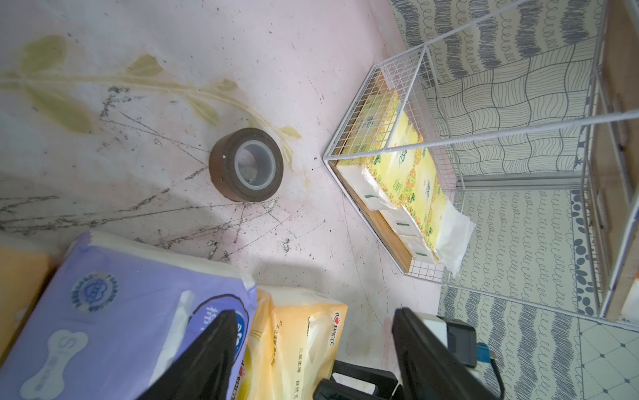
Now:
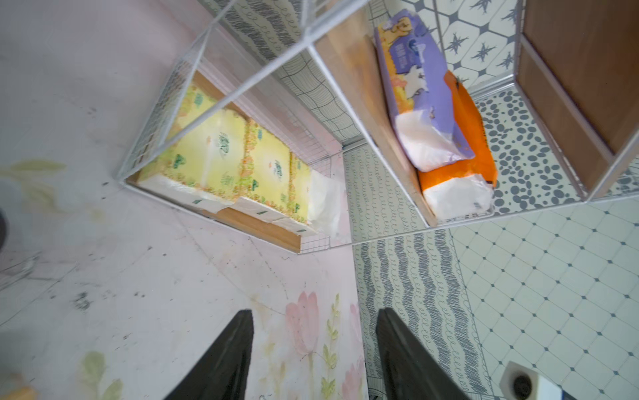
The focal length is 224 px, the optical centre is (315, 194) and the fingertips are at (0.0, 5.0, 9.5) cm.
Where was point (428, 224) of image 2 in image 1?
[605, 315]
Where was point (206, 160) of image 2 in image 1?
[389, 163]
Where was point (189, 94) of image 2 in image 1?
[394, 102]
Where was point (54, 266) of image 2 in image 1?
[281, 211]
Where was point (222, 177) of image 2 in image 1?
[395, 182]
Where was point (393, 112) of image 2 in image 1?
out of view
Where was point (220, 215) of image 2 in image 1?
[370, 213]
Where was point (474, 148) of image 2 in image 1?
out of view
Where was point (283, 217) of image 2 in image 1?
[417, 235]
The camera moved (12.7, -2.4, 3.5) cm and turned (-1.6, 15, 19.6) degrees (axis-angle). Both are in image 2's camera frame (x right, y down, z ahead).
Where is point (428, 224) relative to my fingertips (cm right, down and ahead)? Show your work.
In image 1: (605, 315)
Lens distortion: small
With the camera's turn undone = (605, 315) rotated by (1.6, -15, -19.6) degrees = (500, 210)
Parallax in x = 500 − 428 = 72 px
Pixels from centre = 500 − 315 = 185 px
Depth = (focal length × move right − pixels from centre × move ahead) / parallax = (224 × 12.7 − 185 × 3.5) / 72 = (2844.8 − 647.5) / 72 = 2197.3 / 72 = 30.5 cm
Right of the camera ≈ 15.5 cm
Down from the camera ≈ 3.8 cm
Offset = (right, down, depth) − fingertips = (15.5, 3.8, 30.5) − (0.0, 5.0, 9.5) = (15.5, -1.2, 21.0) cm
Between the fingers? no
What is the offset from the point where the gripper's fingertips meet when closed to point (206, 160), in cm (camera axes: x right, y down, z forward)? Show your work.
In image 1: (389, 163)
Lens distortion: small
With the camera's turn undone = (389, 163) rotated by (1.6, -15, -19.6) degrees = (314, 146)
Parallax in x = 314 − 206 = 108 px
Pixels from centre = 314 − 315 = -1 px
Depth = (focal length × move right − pixels from centre × move ahead) / parallax = (224 × 12.7 − (-1) × 3.5) / 108 = (2844.8 − (-3.5)) / 108 = 2848.3 / 108 = 26.4 cm
Right of the camera ≈ -12.8 cm
Down from the camera ≈ -3.7 cm
Offset = (right, down, depth) − fingertips = (-12.8, -3.7, 26.4) − (0.0, 5.0, 9.5) = (-12.8, -8.7, 16.9) cm
Between the fingers? no
